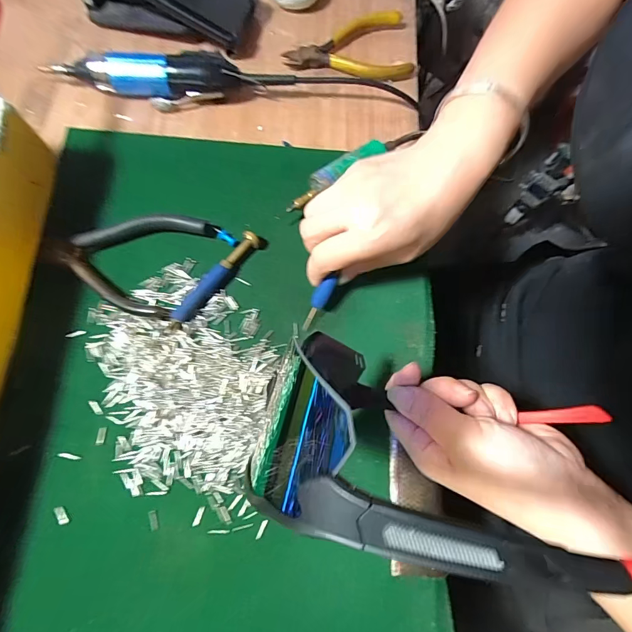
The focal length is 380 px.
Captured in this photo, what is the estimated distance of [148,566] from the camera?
0.770ft

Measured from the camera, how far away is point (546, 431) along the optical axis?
21.5 cm

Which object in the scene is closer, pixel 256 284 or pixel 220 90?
pixel 256 284

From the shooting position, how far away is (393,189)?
229 mm

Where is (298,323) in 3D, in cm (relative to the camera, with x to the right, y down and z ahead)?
(-1.3, 0.5, 28.4)

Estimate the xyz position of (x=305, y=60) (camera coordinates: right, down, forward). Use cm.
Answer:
(-1.0, -23.9, 35.5)

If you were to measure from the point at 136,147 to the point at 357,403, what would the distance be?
0.948 ft

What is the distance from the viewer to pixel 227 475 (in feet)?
0.82

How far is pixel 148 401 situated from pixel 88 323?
2.98 inches

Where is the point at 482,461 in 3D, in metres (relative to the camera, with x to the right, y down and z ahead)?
(0.083, 0.073, 0.189)

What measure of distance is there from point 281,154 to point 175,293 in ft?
0.50

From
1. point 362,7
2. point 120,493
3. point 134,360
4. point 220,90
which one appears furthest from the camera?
point 362,7

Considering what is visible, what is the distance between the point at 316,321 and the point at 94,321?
16.3 centimetres

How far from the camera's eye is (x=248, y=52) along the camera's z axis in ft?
1.20

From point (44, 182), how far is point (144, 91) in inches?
4.91

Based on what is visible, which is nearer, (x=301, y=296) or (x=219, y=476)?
(x=219, y=476)

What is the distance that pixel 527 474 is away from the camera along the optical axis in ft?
0.60

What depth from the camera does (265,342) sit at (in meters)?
0.28

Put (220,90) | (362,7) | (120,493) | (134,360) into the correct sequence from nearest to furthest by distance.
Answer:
1. (120,493)
2. (134,360)
3. (220,90)
4. (362,7)

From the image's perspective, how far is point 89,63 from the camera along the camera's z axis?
0.32m

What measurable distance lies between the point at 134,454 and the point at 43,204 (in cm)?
19.6

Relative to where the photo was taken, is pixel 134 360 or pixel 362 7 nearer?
pixel 134 360

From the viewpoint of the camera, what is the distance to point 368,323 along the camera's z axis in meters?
0.29
